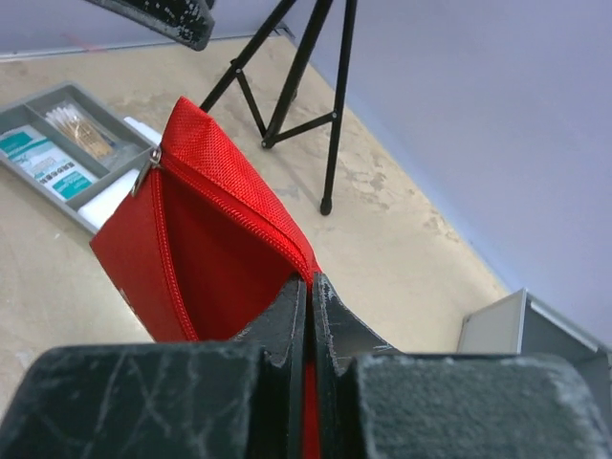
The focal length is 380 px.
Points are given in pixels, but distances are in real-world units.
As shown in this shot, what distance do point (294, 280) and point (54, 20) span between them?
681mm

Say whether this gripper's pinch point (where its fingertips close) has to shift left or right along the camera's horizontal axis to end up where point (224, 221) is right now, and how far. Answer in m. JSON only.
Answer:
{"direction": "left", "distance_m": 0.031}

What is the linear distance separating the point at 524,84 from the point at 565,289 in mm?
341

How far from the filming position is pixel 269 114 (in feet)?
2.178

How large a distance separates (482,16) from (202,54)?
472mm

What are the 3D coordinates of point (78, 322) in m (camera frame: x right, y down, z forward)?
(-0.245, 0.091, 0.388)

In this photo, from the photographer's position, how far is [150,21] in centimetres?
13.7

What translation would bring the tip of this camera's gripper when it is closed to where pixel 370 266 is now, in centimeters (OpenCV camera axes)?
(8.8, 2.9, 42.4)

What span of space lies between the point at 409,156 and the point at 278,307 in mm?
686

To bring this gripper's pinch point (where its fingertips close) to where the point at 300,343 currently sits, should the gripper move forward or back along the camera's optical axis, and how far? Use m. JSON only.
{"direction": "back", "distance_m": 0.068}

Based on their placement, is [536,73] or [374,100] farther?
[374,100]

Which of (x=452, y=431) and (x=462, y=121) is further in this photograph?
(x=462, y=121)

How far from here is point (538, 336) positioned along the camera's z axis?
21.00 inches

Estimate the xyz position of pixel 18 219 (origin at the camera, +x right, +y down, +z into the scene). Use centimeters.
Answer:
(-33.1, -1.8, 41.6)

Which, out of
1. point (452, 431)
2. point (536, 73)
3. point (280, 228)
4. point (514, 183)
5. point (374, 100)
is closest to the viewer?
point (452, 431)

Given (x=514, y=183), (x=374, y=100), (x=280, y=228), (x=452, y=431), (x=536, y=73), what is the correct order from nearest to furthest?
1. (x=452, y=431)
2. (x=280, y=228)
3. (x=536, y=73)
4. (x=514, y=183)
5. (x=374, y=100)

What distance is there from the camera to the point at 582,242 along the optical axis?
58.0 cm

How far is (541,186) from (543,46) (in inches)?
8.08

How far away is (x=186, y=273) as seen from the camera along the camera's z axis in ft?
0.484

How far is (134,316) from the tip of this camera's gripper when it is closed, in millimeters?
334

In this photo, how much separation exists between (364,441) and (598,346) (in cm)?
62.8

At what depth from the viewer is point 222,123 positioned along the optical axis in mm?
606

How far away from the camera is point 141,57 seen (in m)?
0.614

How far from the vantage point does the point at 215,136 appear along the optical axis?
140 mm

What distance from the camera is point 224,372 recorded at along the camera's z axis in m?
0.032

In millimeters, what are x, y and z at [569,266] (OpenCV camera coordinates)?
(417, 50, 606)

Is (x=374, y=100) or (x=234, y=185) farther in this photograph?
(x=374, y=100)
